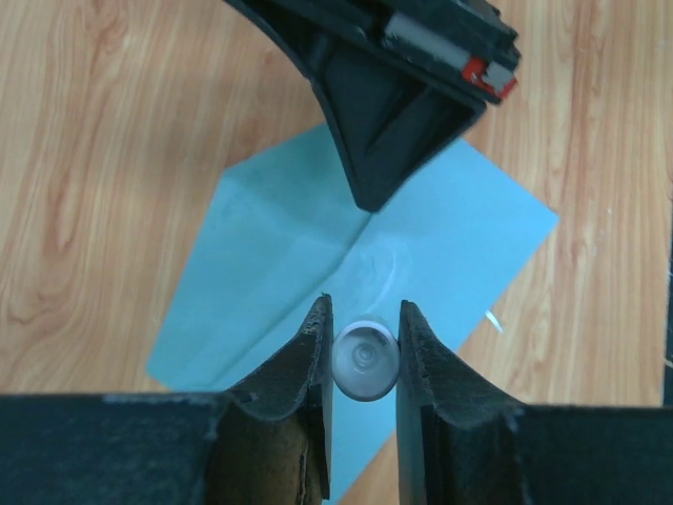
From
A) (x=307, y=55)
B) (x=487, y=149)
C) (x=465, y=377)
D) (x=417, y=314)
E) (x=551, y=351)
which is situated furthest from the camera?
(x=487, y=149)

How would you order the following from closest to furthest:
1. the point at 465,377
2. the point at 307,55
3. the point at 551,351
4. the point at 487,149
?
1. the point at 465,377
2. the point at 307,55
3. the point at 551,351
4. the point at 487,149

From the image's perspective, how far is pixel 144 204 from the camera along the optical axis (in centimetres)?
27.7

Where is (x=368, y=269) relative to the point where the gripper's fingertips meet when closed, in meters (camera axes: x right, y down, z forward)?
(0.008, -0.009, 0.113)

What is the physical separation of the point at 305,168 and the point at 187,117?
79mm

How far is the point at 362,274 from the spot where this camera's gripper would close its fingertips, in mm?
113

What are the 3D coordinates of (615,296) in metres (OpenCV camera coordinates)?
(0.165, 0.026, 0.254)

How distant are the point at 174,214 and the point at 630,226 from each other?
0.896 feet

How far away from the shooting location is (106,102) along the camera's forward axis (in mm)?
288

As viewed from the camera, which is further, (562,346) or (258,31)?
(258,31)

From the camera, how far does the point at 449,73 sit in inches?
5.72

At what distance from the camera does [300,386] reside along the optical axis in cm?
8.2

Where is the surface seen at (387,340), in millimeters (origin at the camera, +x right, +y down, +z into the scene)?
(13, 23, 116)

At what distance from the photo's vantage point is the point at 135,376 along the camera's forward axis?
261mm

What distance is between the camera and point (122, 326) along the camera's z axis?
10.48 inches

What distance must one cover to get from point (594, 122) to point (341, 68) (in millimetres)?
193

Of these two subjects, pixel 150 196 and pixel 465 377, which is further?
pixel 150 196

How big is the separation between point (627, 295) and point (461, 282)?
0.100 metres

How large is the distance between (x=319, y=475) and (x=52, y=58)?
0.309m

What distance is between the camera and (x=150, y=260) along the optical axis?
27.1 cm

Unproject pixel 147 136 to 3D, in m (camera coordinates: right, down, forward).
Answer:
(-0.113, -0.070, 0.283)

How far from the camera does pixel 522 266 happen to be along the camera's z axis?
0.853 feet

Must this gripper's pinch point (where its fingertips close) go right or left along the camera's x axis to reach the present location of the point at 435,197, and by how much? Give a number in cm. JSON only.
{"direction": "right", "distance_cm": 4.8}

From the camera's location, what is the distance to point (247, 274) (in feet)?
0.876

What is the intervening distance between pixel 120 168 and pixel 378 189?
165 millimetres

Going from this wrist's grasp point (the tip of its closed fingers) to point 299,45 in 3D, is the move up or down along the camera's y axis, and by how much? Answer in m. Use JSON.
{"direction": "up", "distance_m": 0.087}

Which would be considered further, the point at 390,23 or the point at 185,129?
the point at 185,129
